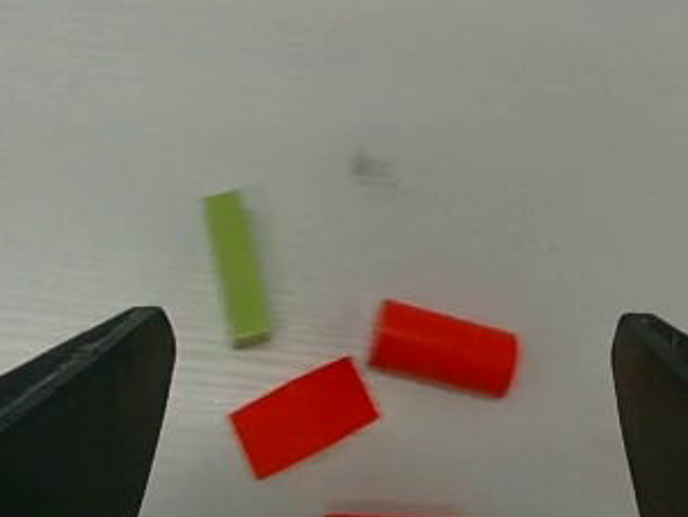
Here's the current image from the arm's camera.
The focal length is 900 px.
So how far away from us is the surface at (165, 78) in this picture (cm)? 33.5
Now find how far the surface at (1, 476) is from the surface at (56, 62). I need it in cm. 26.3
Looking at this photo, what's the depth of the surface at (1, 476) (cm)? 9.6
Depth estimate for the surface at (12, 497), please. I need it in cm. 9.9
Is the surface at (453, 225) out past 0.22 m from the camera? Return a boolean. True
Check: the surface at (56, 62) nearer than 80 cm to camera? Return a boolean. True
